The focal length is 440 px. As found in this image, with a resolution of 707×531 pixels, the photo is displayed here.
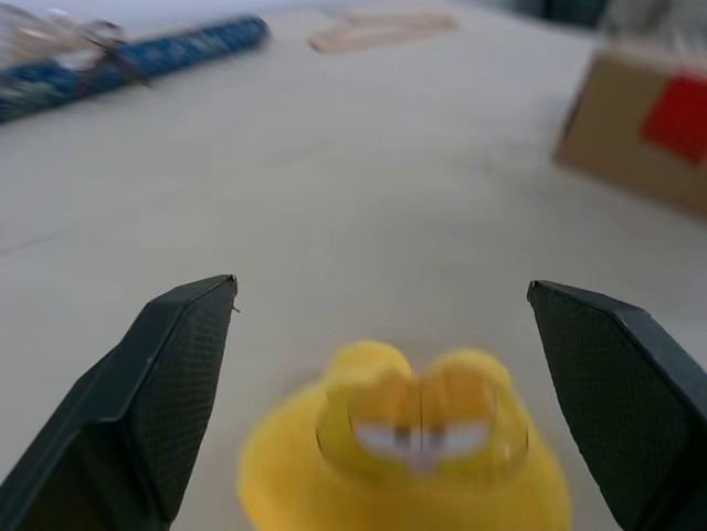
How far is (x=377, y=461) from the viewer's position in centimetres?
12.1

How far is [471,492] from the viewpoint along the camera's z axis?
11.6 centimetres

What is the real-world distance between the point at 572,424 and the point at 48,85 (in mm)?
401

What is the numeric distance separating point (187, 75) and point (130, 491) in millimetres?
434

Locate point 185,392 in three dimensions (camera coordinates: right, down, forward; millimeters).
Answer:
(-28, 21, 73)

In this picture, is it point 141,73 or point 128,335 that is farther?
point 141,73

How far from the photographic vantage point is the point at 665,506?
61mm

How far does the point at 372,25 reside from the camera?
0.604 metres

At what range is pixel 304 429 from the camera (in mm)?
132

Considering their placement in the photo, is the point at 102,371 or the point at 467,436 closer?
the point at 102,371

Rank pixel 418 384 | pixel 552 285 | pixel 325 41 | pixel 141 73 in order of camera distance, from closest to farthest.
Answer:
pixel 552 285 < pixel 418 384 < pixel 141 73 < pixel 325 41

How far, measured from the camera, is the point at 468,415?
0.127m

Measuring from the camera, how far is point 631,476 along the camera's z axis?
67mm

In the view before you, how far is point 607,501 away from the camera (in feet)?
0.236

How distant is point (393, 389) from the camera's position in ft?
0.446

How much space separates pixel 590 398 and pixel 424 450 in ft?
0.176

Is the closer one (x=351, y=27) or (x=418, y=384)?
(x=418, y=384)

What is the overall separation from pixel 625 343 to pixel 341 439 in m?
0.084

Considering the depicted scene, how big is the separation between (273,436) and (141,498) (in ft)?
0.232

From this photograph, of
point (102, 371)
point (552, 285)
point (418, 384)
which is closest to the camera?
point (102, 371)

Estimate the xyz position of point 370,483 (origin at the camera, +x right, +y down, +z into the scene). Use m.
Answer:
(0.005, 0.060, 0.120)

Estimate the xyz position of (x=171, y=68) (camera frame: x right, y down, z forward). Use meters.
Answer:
(-0.164, -0.179, 0.391)

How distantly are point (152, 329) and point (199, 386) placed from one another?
0.017 m
